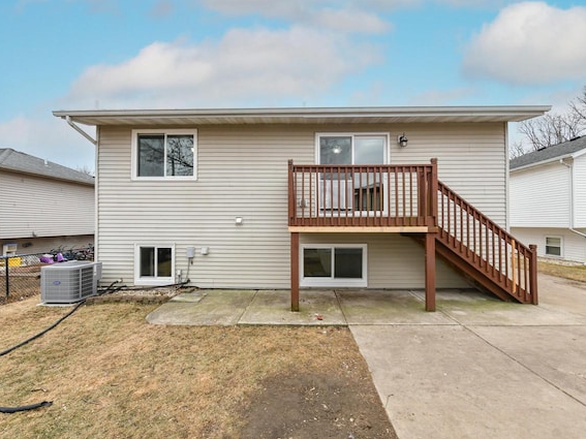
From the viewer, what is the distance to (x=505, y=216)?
19.5ft

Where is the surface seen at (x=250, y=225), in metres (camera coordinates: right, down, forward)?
(-0.93, 0.14, 6.20)

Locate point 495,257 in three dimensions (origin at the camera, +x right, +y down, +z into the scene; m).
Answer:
(4.38, 0.83, 5.94)

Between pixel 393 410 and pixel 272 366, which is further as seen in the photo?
pixel 272 366

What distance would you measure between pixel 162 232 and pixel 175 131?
2.25 meters

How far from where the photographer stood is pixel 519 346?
339cm

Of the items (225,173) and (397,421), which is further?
(225,173)

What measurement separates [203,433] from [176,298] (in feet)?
12.8

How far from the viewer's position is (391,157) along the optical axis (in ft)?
19.7

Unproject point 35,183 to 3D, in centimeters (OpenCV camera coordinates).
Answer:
(-1010, -142, 1132)

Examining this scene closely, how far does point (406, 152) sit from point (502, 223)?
2585mm

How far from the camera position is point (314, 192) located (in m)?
5.72

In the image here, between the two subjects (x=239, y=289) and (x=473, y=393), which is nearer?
(x=473, y=393)

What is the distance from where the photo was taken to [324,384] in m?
2.69

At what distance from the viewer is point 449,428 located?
6.74 feet

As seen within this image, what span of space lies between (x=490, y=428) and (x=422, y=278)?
4.29 metres

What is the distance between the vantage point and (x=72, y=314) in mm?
4878

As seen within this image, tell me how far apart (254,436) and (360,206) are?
3811mm

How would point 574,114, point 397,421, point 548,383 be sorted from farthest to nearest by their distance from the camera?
1. point 574,114
2. point 548,383
3. point 397,421

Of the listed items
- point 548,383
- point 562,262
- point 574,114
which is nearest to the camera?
point 548,383

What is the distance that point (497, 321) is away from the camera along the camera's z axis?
420 cm

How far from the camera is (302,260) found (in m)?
6.28

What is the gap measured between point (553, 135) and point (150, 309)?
3145 cm
